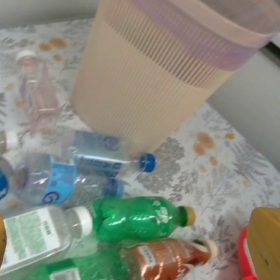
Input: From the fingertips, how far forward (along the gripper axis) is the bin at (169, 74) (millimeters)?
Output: Around 320 mm to go.
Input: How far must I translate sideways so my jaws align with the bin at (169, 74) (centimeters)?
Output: From here, 6.1 cm to the right.
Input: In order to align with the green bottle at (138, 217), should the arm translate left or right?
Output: The answer is right.
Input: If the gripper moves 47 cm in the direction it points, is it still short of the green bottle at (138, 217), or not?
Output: no
